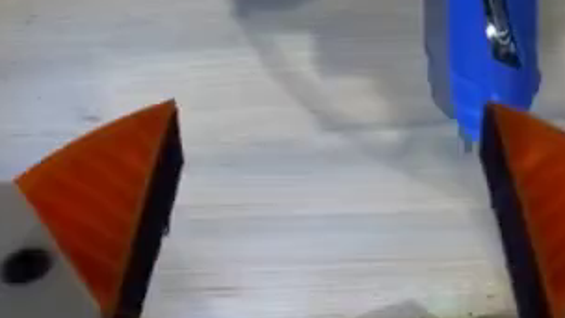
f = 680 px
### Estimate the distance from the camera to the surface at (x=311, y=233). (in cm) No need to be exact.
I'd say 44 cm.

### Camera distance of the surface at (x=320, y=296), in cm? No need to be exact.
Somewhere near 46 cm.

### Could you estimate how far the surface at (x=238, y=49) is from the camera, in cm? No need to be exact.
The depth is 39 cm.

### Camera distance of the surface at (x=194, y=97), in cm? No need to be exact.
40 cm, roughly.

